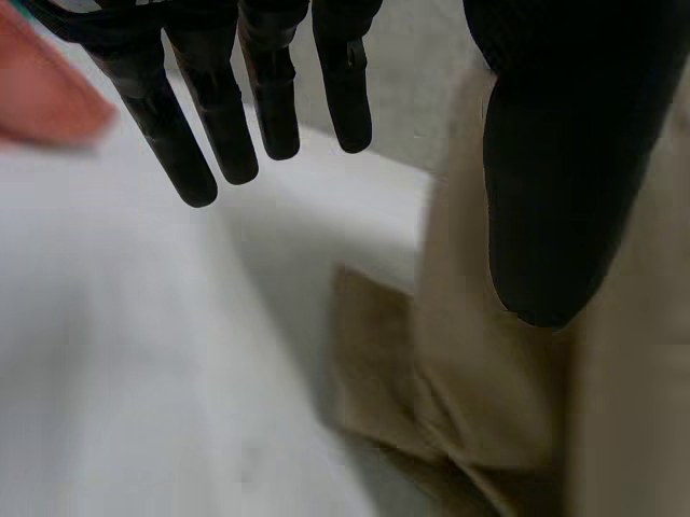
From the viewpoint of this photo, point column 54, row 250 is 0.269 meters away.
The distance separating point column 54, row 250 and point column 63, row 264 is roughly 0.012 meters.
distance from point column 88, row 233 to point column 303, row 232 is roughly 0.204 meters
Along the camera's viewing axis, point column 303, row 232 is 0.448 meters out.
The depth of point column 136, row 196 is 0.355 meters.
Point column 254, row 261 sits 0.366 meters from the camera.
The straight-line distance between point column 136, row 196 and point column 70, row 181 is 0.048 meters.
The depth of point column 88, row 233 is 0.295 meters.
